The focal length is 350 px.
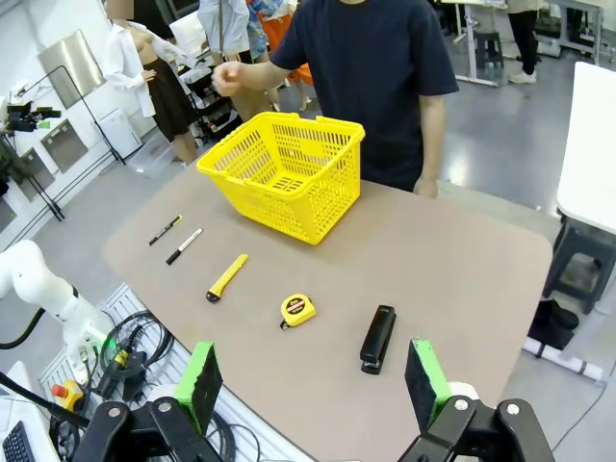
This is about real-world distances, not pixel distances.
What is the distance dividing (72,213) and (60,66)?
1.689 meters

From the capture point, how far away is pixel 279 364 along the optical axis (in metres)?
0.616

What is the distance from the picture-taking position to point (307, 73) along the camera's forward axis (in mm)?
2973

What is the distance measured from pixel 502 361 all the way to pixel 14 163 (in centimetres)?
425.9

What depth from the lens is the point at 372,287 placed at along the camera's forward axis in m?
0.675

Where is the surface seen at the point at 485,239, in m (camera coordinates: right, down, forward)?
(0.372, -0.004, 0.670)

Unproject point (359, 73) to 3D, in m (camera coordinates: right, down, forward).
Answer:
(0.129, -0.418, 0.800)

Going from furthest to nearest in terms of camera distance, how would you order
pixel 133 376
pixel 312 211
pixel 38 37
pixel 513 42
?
pixel 513 42
pixel 38 37
pixel 133 376
pixel 312 211

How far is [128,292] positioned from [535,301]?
3.822 feet

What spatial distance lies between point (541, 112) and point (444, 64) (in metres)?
2.446

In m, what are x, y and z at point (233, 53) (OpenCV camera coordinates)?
(-0.461, -1.163, 1.923)

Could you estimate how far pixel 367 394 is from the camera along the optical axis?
1.758ft

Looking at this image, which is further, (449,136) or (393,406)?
(449,136)

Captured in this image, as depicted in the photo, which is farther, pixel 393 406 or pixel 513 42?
pixel 513 42

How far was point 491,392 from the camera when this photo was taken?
1.545 feet

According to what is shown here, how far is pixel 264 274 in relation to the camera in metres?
0.775

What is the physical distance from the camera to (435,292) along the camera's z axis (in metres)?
0.627

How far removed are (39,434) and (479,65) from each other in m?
4.354

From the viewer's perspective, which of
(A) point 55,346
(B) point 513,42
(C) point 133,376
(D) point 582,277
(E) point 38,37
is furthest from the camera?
(B) point 513,42

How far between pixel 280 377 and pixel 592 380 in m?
1.395

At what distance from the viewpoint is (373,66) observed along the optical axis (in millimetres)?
766

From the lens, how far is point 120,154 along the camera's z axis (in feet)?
12.151

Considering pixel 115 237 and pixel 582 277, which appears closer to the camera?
pixel 115 237
